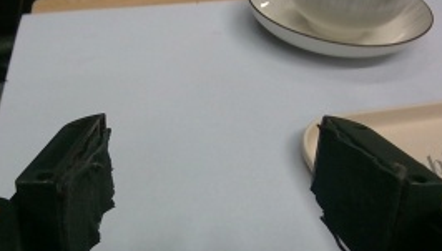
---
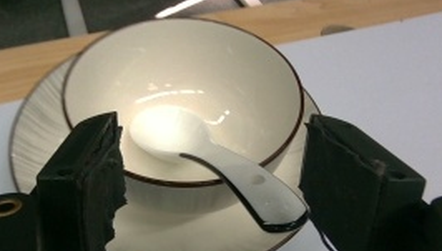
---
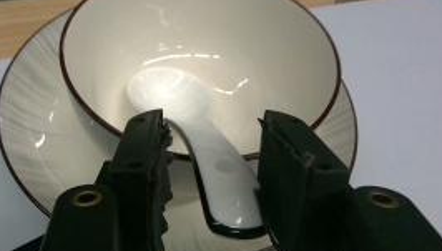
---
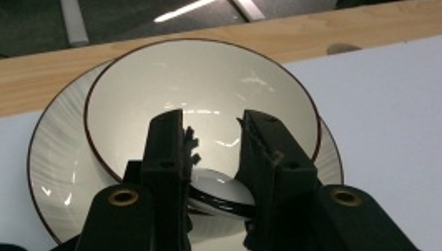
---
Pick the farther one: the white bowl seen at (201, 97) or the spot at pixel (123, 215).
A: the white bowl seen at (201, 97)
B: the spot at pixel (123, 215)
A: the white bowl seen at (201, 97)
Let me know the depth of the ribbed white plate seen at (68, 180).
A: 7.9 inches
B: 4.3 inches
A: 7.9 inches
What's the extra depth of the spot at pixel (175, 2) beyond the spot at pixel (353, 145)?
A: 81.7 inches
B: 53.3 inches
B: 53.3 inches
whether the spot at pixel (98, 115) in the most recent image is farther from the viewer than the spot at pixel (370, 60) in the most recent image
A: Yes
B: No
B: No
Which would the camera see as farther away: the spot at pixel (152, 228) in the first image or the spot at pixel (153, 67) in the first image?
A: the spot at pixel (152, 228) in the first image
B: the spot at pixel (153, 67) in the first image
B: the spot at pixel (153, 67) in the first image
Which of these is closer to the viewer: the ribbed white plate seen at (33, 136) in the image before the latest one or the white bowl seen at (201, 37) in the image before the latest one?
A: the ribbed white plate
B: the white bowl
A: the ribbed white plate
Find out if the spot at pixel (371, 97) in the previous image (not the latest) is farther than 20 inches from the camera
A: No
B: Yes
A: No
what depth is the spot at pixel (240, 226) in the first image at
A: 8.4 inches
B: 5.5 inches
A: 8.4 inches
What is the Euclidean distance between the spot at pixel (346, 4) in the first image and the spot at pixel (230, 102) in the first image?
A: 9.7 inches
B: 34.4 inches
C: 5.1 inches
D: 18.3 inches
C: 5.1 inches
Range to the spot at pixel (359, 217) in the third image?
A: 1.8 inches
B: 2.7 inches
B: 2.7 inches
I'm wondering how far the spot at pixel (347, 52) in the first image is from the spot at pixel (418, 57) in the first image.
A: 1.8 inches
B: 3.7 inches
B: 3.7 inches
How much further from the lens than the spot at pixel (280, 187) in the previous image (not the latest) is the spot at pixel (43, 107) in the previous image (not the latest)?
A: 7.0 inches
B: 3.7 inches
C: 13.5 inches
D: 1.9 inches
B: 3.7 inches
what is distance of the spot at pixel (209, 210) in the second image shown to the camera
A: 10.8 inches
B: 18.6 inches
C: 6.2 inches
C: 6.2 inches
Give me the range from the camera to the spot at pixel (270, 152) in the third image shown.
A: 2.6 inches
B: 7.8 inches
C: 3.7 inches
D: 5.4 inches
C: 3.7 inches
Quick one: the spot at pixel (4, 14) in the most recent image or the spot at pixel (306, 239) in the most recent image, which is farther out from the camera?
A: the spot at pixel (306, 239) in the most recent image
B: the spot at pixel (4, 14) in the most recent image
B: the spot at pixel (4, 14) in the most recent image
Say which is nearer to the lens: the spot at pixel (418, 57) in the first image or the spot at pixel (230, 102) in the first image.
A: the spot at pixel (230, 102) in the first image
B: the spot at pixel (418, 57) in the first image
A: the spot at pixel (230, 102) in the first image
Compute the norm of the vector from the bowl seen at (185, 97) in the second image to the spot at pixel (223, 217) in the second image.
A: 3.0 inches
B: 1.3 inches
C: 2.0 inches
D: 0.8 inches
A: 3.0 inches
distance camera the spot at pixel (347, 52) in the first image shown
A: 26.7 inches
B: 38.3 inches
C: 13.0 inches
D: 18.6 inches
C: 13.0 inches
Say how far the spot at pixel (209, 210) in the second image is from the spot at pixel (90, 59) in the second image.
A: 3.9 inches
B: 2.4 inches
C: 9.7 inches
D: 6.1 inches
A: 3.9 inches
